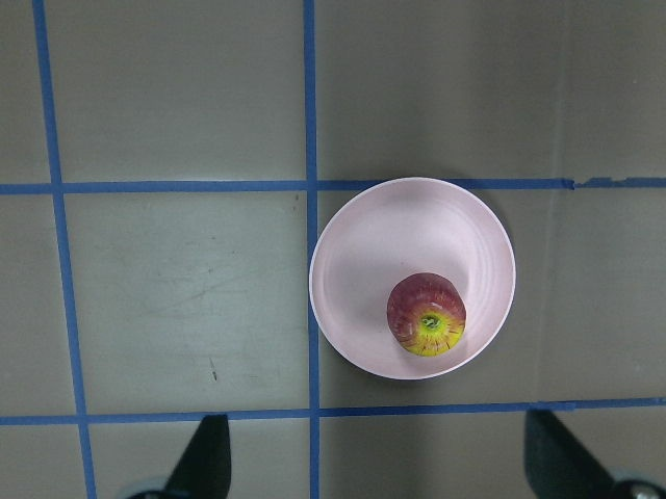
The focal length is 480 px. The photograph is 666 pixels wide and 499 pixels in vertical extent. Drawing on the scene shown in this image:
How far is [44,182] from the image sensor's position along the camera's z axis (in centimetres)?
45.5

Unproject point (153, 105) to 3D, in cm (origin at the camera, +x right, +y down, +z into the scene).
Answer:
(-17.1, -13.3, 44.6)

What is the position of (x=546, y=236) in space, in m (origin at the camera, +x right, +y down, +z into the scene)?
(0.212, -0.012, 0.487)

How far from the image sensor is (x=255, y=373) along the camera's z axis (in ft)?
1.65

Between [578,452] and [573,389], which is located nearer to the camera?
[578,452]

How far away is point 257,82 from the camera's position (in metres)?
0.45

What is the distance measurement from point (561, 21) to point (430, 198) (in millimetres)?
203

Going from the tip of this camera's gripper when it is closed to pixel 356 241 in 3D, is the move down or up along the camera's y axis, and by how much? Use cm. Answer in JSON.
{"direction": "up", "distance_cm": 6.5}

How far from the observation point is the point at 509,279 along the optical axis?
47.0cm

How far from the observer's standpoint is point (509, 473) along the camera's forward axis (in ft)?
1.77

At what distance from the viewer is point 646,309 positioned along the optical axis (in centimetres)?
50.7

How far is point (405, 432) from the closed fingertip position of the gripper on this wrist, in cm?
39.5

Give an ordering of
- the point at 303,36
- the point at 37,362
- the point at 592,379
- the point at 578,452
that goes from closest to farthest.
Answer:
1. the point at 578,452
2. the point at 303,36
3. the point at 37,362
4. the point at 592,379

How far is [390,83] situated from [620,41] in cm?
22.2

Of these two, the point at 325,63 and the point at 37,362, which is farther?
the point at 37,362

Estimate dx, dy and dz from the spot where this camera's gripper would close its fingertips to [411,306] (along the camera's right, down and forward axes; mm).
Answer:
(53, -8, 263)

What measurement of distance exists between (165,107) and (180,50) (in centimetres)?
5.3

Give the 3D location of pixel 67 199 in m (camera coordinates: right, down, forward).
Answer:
(-0.258, -0.047, 0.459)

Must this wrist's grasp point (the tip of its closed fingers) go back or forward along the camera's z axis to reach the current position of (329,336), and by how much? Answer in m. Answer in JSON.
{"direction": "forward", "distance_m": 0.312}

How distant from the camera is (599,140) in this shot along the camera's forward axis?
47.1cm

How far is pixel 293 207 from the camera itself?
47.1 cm

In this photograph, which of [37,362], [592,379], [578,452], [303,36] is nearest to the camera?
[578,452]

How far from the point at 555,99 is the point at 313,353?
347mm

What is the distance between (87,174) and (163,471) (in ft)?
1.06

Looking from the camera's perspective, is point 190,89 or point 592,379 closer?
point 190,89

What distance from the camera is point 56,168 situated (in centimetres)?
45.3

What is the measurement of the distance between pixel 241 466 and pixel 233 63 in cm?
41.5
